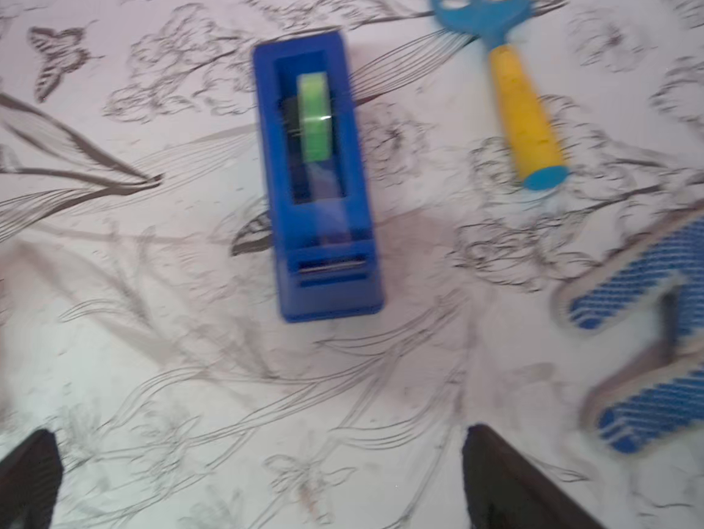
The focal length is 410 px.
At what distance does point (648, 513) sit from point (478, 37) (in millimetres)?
288

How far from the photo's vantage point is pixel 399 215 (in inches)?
11.05

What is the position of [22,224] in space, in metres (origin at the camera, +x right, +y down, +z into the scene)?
(-0.242, -0.026, 0.258)

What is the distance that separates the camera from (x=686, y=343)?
254mm

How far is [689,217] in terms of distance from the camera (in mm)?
277

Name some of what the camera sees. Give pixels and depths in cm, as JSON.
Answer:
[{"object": "dispenser", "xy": [320, 177], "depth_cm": 23.0}]

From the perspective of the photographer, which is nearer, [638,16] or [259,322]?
[259,322]

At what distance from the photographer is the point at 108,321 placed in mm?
242

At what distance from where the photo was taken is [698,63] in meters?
0.328

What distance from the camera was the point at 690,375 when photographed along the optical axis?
247 mm

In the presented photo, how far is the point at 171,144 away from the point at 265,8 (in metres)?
0.151

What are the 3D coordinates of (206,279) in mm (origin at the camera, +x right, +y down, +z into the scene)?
(-95, 9, 257)

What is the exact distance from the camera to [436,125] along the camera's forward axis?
305mm

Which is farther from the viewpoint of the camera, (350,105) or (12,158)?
(12,158)

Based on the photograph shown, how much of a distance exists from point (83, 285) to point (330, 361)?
169 mm

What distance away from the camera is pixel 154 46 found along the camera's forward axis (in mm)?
319

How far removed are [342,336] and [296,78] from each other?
0.148 m

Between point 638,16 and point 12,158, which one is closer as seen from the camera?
point 12,158
